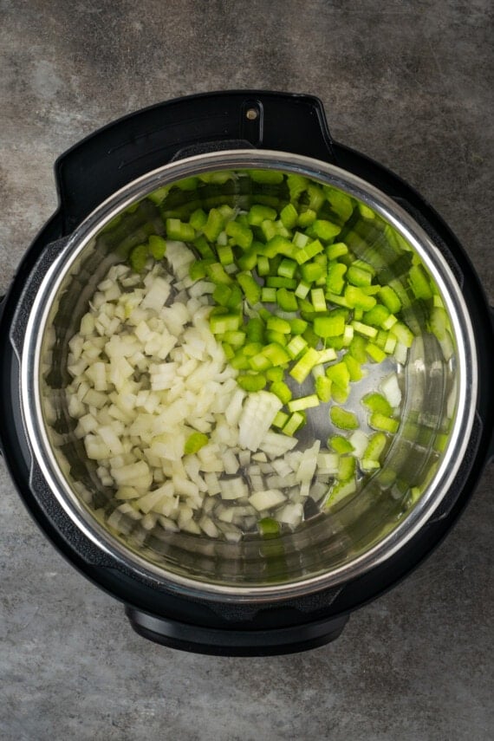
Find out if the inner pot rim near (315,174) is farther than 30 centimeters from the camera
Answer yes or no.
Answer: Yes.
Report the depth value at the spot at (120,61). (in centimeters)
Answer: Around 59.8 centimeters.
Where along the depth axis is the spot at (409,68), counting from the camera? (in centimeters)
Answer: The depth is 60.6 centimeters.
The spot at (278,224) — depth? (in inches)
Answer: The depth is 22.2 inches.
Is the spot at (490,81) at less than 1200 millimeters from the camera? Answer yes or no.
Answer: Yes.
